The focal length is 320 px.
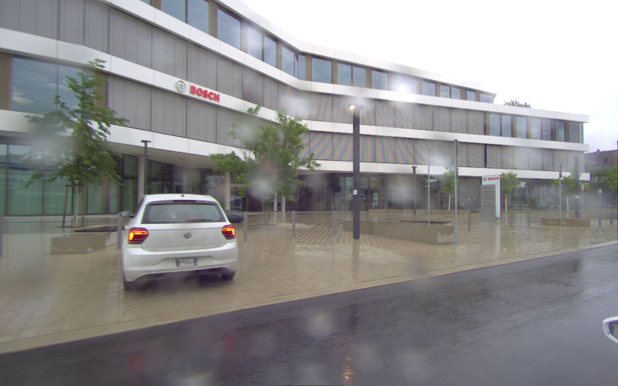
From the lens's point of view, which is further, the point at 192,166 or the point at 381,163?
the point at 381,163

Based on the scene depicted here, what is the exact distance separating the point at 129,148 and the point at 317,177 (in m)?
24.8

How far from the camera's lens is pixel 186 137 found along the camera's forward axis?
2393cm

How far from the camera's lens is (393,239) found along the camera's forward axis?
437 inches

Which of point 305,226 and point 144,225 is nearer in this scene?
point 144,225

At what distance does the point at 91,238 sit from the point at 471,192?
145ft

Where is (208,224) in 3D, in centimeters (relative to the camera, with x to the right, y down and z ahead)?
(-160, 44, 492)

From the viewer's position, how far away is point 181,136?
23649mm

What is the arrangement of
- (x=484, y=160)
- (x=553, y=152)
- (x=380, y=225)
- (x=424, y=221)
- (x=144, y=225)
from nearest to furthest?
(x=144, y=225)
(x=424, y=221)
(x=380, y=225)
(x=484, y=160)
(x=553, y=152)

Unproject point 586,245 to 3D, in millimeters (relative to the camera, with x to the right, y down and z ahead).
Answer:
(8135, 1442, 9374)

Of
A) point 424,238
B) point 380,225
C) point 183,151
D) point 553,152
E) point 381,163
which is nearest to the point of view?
point 424,238

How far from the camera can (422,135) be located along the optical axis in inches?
1547

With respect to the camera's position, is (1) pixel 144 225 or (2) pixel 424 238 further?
(2) pixel 424 238

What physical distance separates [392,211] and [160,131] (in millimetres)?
22801

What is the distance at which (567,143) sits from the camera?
4676 centimetres

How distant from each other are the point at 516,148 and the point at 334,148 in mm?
27253

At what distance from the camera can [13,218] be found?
15967mm

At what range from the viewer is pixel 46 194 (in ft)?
63.3

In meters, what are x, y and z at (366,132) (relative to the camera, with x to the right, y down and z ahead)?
(6.42, -7.13, 37.04)

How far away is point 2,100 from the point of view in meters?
17.2

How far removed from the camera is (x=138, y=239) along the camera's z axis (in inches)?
178

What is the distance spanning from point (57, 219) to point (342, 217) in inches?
564

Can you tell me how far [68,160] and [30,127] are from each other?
6.93 m
